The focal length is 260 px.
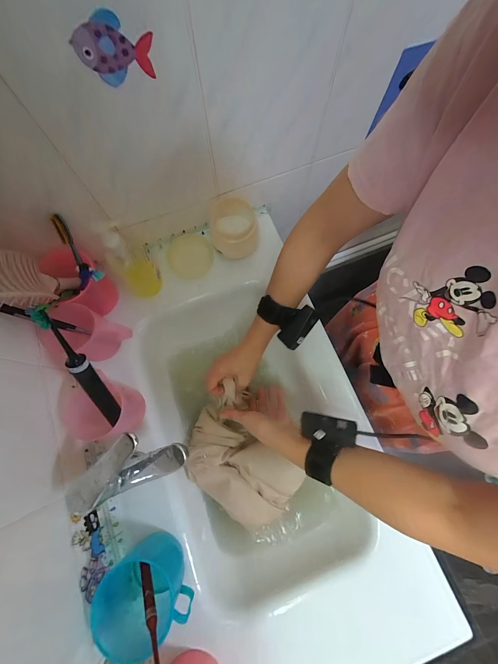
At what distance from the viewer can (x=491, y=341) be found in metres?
0.186

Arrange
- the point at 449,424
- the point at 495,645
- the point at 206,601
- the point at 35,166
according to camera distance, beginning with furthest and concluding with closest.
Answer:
the point at 495,645 > the point at 206,601 > the point at 35,166 > the point at 449,424

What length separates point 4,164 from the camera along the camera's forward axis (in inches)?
12.93

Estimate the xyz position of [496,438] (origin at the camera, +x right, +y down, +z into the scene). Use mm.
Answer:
(183, 78, 194)

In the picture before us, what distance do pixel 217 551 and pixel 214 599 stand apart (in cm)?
6.0

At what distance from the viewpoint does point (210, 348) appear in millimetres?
618

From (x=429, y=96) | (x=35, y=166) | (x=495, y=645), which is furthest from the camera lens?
(x=495, y=645)

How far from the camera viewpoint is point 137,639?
34.1 cm

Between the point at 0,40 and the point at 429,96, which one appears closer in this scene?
the point at 429,96

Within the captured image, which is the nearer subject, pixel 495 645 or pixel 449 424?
pixel 449 424

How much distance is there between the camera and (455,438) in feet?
0.734

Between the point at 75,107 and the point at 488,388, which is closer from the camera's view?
the point at 488,388

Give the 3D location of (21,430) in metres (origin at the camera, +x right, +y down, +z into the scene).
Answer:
(-0.301, 0.131, 0.349)

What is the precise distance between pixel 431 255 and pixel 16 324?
1.731 ft

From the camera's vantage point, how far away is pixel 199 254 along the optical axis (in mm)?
566

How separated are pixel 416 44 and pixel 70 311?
26.55 inches

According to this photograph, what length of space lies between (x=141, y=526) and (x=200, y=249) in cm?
52.2

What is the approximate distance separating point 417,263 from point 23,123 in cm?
44.5

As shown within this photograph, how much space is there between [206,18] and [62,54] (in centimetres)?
17.0

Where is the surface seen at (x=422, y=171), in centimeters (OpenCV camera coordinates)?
(13.7, -12.7, 20.8)

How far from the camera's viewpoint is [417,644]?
0.401 metres

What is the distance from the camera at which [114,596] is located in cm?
38.8

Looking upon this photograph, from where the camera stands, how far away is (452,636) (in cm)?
39.5
